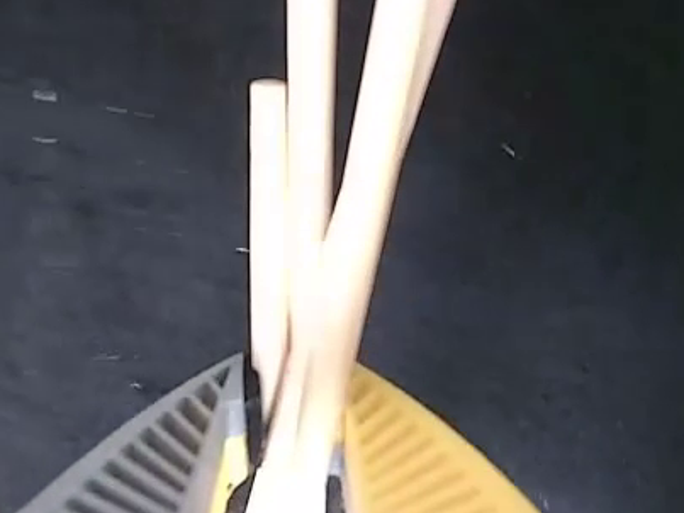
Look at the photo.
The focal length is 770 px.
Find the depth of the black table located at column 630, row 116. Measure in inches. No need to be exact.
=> Roughly 6 in from the viewpoint.
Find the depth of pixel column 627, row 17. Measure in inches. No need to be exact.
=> Roughly 6 in from the viewpoint.
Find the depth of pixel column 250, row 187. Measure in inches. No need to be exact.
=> Roughly 6 in from the viewpoint.
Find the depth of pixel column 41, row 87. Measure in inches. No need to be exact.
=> Roughly 6 in from the viewpoint.
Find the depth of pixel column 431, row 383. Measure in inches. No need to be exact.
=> Roughly 7 in from the viewpoint.
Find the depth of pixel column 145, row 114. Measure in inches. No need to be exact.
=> Roughly 6 in from the viewpoint.
